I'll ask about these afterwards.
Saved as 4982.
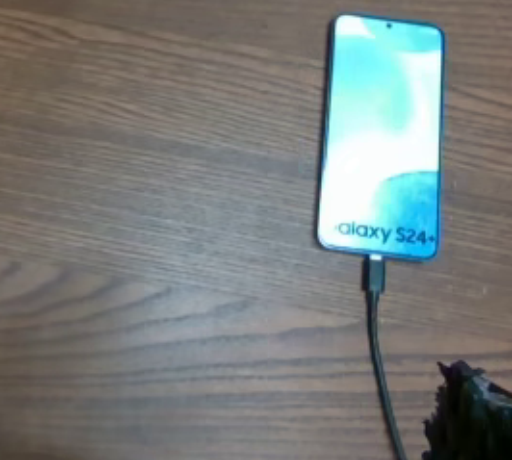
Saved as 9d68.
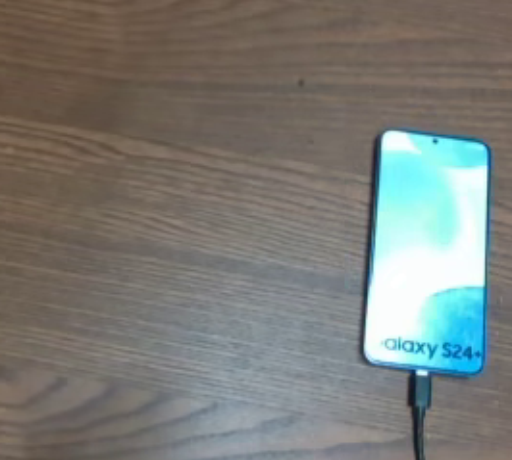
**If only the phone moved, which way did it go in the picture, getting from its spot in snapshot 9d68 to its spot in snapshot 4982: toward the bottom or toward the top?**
toward the top

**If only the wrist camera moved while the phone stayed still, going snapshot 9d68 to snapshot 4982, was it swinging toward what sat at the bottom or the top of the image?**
the bottom

